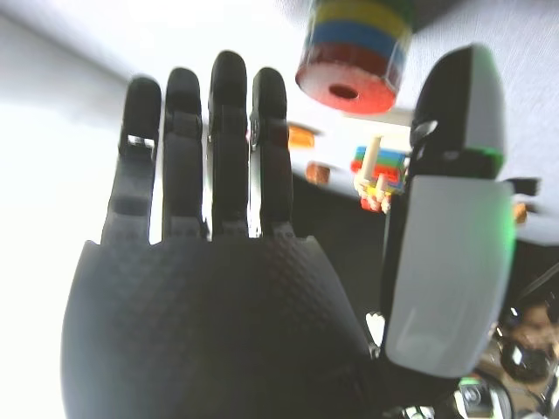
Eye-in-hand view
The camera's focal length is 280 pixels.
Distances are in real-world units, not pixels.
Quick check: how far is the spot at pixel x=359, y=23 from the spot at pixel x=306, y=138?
Approximately 8.4 in.

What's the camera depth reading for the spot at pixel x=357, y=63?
Approximately 4.0 in.

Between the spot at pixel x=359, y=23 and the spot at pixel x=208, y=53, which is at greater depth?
The spot at pixel x=208, y=53.

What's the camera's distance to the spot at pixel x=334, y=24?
Approximately 4.0 in.

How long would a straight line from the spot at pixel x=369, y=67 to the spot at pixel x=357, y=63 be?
Approximately 0.2 in.

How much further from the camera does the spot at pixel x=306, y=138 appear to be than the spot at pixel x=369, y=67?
Approximately 8.3 in.

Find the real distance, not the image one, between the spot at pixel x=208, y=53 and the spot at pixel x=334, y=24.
Approximately 5.1 in.

